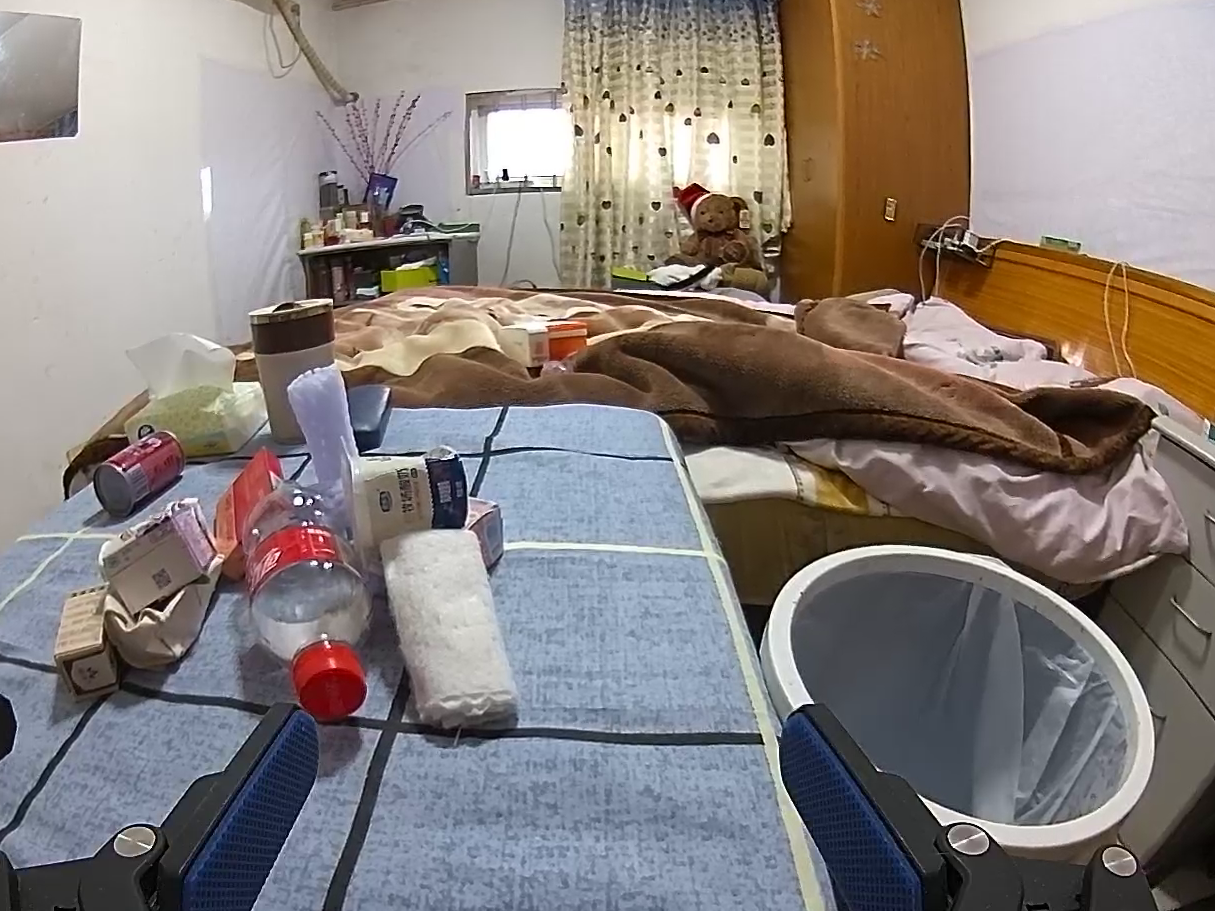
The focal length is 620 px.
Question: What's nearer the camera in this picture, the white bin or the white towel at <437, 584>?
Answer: white towel

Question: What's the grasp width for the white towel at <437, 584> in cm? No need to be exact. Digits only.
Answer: 4

